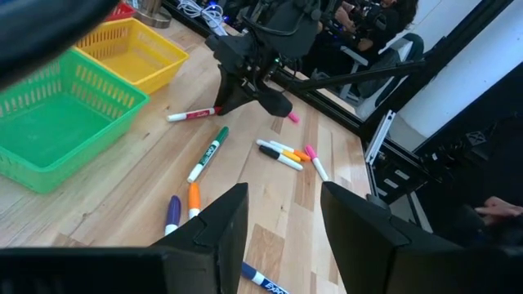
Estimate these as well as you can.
Relative to the green-capped marker at 224,131, which way is the green tray at 69,109 in the photo: right or left?
left
Which 3D move takes the orange marker at 194,205 to the blue-capped marker at 251,273, stated as camera left/right, up/down and forward/back distances? In mm, please.
right 66 mm / down 70 mm / back 22 mm
If the orange marker at 194,205 were slid to the green tray at 69,109, which way would it move in the image, down or up?
up
Looking at the picture, is the green-capped marker at 224,131 down or up from the orange marker at 194,205? Just say which.
up
Will moving the gripper forward by 480 mm overshoot the green-capped marker at 224,131 at the fingertips? Yes or no?
yes
Would a 100 mm advance along the gripper axis leave the fingertips short of the level of the green tray at 69,109? Yes or no?
yes
